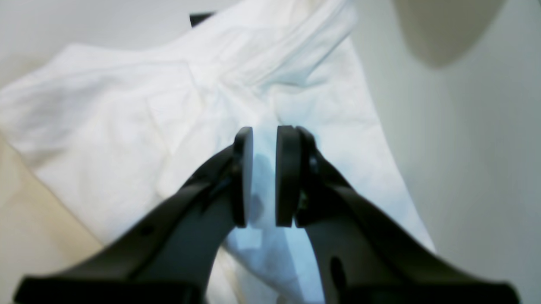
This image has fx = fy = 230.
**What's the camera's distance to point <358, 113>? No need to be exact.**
That's 19 cm.

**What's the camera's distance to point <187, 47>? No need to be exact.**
That's 15 cm.

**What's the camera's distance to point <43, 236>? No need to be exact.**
That's 13 cm.

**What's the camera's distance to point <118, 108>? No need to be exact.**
That's 14 cm.

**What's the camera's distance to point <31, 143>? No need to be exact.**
That's 13 cm.

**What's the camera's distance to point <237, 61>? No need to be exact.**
That's 16 cm.

